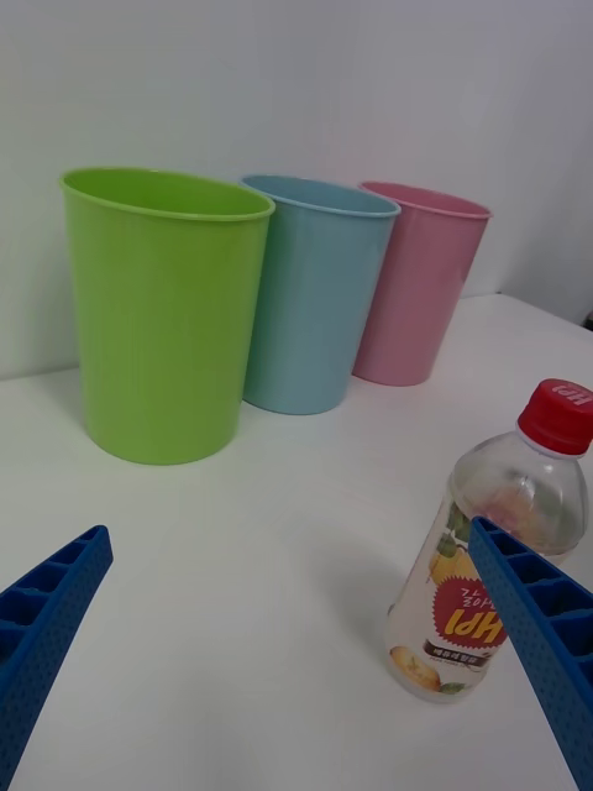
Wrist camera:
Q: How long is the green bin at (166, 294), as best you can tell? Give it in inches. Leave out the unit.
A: 10.4
